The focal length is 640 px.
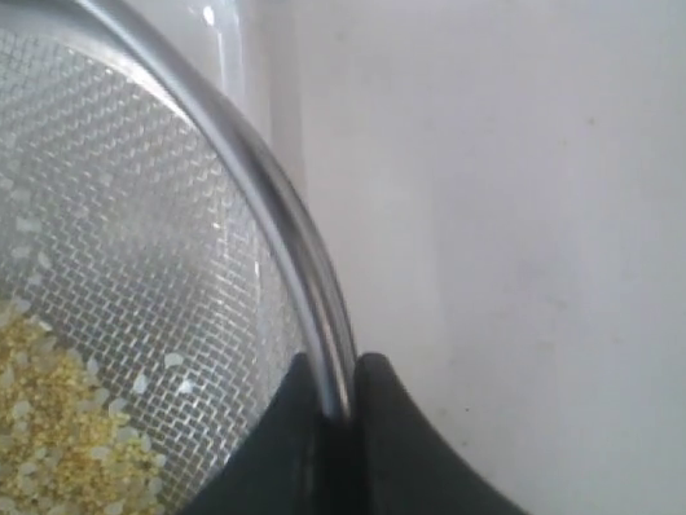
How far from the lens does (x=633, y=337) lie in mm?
172

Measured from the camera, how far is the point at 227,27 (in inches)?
6.72

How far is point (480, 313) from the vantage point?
0.17 metres

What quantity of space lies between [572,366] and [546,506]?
0.126 feet

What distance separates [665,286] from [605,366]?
0.03 metres

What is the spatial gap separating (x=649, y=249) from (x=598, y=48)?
5.4 cm

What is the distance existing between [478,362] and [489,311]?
14 mm

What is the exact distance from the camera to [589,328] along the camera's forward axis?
173 millimetres

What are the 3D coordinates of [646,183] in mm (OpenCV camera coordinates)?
(79, -20, 170)

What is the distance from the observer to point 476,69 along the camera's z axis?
6.72 inches

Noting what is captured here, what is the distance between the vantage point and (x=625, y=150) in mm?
169

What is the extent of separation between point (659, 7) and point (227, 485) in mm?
160

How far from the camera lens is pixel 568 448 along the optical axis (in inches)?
6.90

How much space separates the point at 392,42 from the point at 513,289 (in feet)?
0.24

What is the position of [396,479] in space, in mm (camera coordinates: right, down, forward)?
(6, 26, 77)

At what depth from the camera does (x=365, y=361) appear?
0.11 m

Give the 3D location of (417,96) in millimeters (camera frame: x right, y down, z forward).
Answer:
(20, -44, 172)

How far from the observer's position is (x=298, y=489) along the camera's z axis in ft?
0.25
